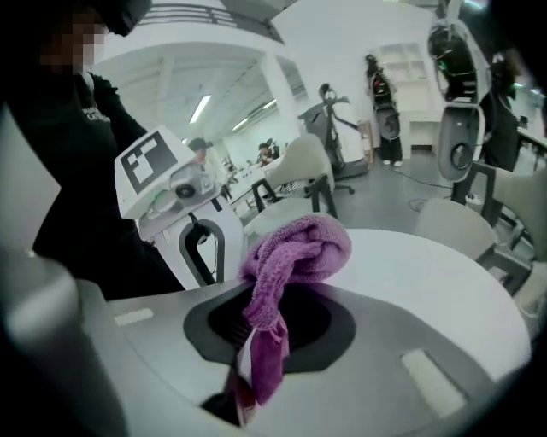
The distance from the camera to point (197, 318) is 45 millimetres.
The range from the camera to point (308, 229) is 80 millimetres.
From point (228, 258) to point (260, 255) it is 52 millimetres.
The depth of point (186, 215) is 123 millimetres.
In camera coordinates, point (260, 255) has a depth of 87 millimetres.
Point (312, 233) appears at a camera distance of 79 millimetres.
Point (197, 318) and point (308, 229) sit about 78 millimetres from each other.
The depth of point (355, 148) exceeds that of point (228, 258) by 1332 millimetres.
